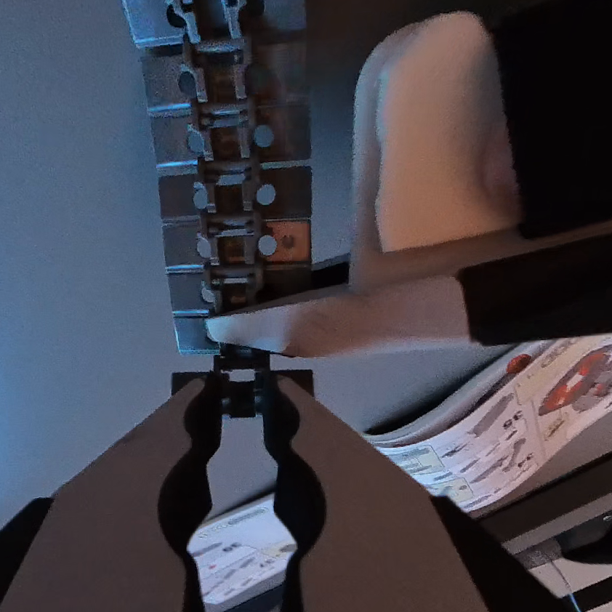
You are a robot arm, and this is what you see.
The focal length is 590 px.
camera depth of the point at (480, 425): 12 inches.
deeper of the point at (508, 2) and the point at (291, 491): The point at (508, 2).
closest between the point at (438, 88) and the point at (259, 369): The point at (438, 88).
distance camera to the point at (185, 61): 5 inches.
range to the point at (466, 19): 5 inches.
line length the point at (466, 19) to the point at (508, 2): 3 inches.
